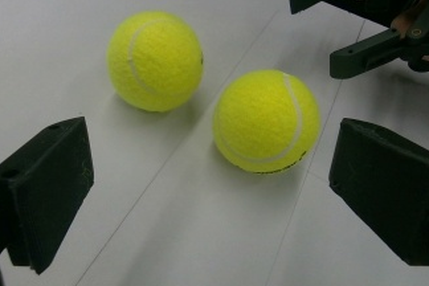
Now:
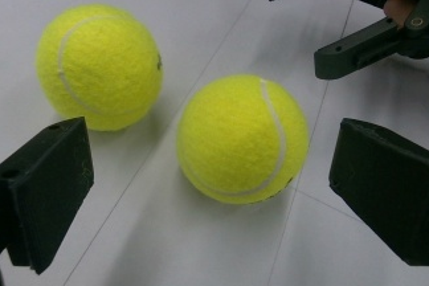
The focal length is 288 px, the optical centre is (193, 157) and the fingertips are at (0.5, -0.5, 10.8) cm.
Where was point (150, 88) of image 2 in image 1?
[194, 77]
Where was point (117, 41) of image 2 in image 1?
[174, 38]
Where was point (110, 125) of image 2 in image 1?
[161, 105]
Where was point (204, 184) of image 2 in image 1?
[235, 151]
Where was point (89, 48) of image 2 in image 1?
[153, 42]
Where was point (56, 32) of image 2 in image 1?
[128, 29]
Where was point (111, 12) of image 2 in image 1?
[170, 17]
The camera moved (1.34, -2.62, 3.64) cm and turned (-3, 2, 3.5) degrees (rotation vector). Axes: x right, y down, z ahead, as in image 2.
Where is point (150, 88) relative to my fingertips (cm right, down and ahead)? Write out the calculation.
In image 1: (194, 77)
Lens distortion: small
Corrected for the turn = (194, 77) rotated by (3, -2, -3.5) degrees = (178, 61)
Parallax in x = 178 − 150 = 28 px
Pixels from centre = 178 − 193 = -15 px
Depth = (focal length × move right − pixels from centre × move ahead) / parallax = (288 × 1.34 − (-15) × 3.64) / 28 = (385.92 − (-54.6)) / 28 = 440.52 / 28 = 15.7 cm
Right of the camera = (x − centre x) × depth / focal length = (150 − 193) × 15.7 / 288 = -2.3 cm
Down from the camera = (y − centre y) × depth / focal length = (88 − 157) × 15.7 / 288 = -3.8 cm
From the fingertips = (right, down, depth) − fingertips = (-2.3, -3.8, 15.7) − (0.5, -0.5, 10.8) = (-2.8, -3.3, 4.9) cm
Between the fingers? no
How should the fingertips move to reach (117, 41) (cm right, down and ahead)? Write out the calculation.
In image 1: (174, 38)
Lens distortion: small
Corrected for the turn = (174, 38) rotated by (3, -2, -3.5) degrees = (155, 21)
Parallax in x = 155 − 117 = 38 px
Pixels from centre = 155 − 193 = -38 px
Depth = (focal length × move right − pixels from centre × move ahead) / parallax = (288 × 1.34 − (-38) × 3.64) / 38 = (385.92 − (-138.32)) / 38 = 524.24 / 38 = 13.8 cm
Right of the camera = (x − centre x) × depth / focal length = (117 − 193) × 13.8 / 288 = -3.6 cm
Down from the camera = (y − centre y) × depth / focal length = (41 − 157) × 13.8 / 288 = -5.6 cm
From the fingertips = (right, down, depth) − fingertips = (-3.6, -5.6, 13.8) − (0.5, -0.5, 10.8) = (-4.1, -5.1, 3.0) cm
Between the fingers? no
